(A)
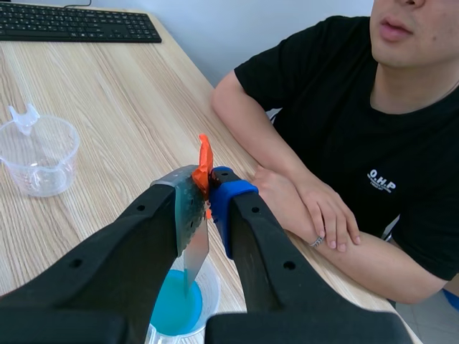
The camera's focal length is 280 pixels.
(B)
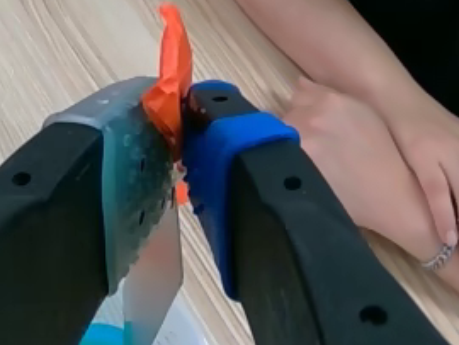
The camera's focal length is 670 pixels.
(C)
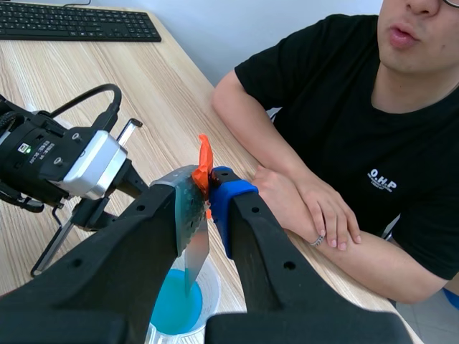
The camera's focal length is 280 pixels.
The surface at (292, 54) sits 0.542 m from the camera.
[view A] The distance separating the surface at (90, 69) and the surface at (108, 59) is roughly 0.054 m.
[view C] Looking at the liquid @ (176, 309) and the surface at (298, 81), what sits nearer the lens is the liquid @ (176, 309).
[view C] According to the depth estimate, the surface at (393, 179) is 0.524 m from the camera.
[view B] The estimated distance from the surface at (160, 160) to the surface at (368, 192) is 0.368 m.
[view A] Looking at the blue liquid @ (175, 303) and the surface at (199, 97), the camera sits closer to the blue liquid @ (175, 303).
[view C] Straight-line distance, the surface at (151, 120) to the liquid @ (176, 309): 0.356 m.
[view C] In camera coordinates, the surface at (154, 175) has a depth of 0.485 m.
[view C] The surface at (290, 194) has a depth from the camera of 0.484 m.
